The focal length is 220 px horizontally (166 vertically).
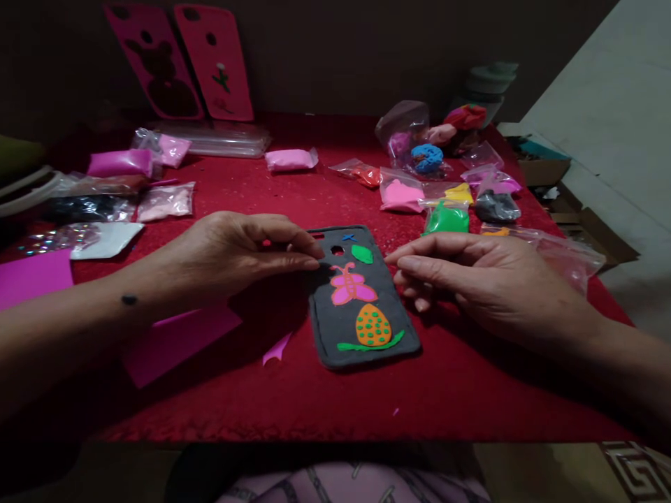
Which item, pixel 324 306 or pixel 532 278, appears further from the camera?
pixel 324 306

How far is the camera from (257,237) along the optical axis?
0.14 m

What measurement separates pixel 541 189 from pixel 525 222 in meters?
1.52

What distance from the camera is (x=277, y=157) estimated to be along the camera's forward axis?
0.30 meters

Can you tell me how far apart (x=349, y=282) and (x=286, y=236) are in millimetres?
76

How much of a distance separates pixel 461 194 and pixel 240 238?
0.884ft

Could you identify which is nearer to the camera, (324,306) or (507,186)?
(324,306)

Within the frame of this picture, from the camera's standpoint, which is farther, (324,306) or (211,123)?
(211,123)

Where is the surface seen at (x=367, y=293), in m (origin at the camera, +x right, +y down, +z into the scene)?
(0.026, 0.047, 0.183)

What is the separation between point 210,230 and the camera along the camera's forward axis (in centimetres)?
12.6

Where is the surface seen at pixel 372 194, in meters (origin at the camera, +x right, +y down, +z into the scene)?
(0.046, -0.095, 0.277)

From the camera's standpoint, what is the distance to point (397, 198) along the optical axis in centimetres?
24.9

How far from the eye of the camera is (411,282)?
165 millimetres

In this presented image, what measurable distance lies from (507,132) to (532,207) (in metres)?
1.71

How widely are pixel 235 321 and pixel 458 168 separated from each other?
37.1cm

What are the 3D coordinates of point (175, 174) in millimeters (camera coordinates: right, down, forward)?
(-213, -136, 305)

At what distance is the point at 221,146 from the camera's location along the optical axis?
0.33m

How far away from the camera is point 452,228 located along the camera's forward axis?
214 millimetres

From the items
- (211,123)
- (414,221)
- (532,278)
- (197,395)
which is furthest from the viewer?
(211,123)

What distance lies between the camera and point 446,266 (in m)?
0.13

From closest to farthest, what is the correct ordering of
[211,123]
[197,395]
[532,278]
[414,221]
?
[532,278], [197,395], [414,221], [211,123]

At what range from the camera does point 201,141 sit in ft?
1.05

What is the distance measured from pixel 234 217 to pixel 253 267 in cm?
4.1
